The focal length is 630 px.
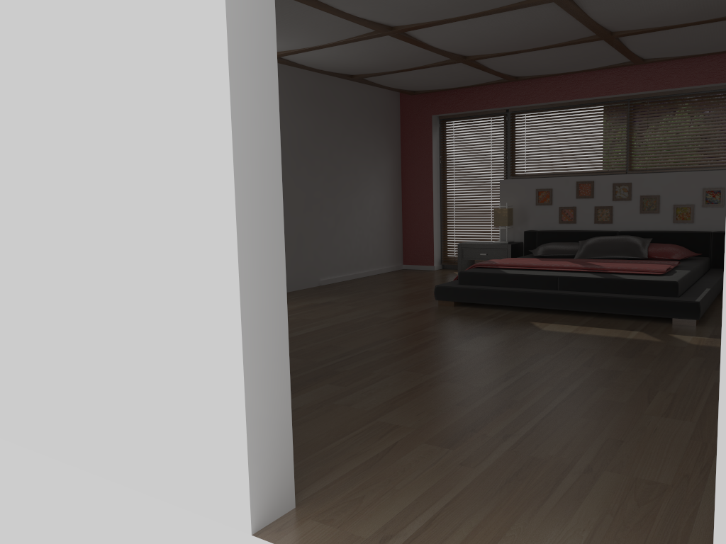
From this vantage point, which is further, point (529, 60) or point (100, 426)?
point (529, 60)

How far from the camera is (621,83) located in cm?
708

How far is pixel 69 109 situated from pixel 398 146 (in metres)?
6.84

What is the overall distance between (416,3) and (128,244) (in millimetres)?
3066

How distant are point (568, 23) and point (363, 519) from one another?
4.47 m

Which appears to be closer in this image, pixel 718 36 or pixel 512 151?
pixel 718 36

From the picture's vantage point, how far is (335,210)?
7.60 meters

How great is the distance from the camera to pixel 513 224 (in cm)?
786

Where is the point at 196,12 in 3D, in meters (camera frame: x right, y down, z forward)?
(-0.47, -0.73, 1.77)

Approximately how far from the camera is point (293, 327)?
4.98 meters

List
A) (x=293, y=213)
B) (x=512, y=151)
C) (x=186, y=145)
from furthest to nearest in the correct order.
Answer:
(x=512, y=151)
(x=293, y=213)
(x=186, y=145)

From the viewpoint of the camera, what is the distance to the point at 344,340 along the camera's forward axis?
447cm

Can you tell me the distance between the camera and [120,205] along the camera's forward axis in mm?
2069

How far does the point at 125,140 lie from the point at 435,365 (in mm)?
2316

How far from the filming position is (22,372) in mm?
2558

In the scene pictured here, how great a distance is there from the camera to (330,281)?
754 centimetres

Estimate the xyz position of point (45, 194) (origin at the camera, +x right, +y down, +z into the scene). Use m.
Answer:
(-1.17, -0.29, 2.32)

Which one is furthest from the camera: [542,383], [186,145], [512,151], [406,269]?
[406,269]

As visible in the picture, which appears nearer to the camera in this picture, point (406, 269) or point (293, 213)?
point (293, 213)

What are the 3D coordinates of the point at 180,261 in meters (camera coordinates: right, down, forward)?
(-0.56, -0.03, 1.93)

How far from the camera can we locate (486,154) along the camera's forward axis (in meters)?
8.28

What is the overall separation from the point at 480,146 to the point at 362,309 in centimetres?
365

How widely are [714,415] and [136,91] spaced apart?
2684mm
